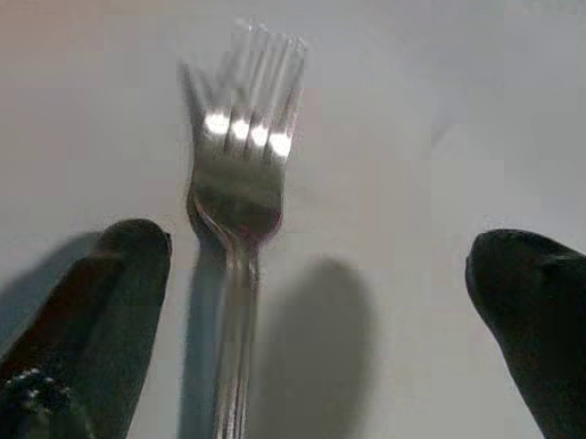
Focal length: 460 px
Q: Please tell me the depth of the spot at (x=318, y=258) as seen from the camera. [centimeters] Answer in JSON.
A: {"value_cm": 12}
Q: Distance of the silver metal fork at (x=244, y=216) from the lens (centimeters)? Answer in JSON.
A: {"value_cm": 12}
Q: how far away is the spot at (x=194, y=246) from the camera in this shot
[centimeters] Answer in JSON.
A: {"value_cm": 11}
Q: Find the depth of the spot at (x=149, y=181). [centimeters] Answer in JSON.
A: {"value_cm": 11}
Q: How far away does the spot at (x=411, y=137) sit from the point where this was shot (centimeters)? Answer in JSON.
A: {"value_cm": 16}
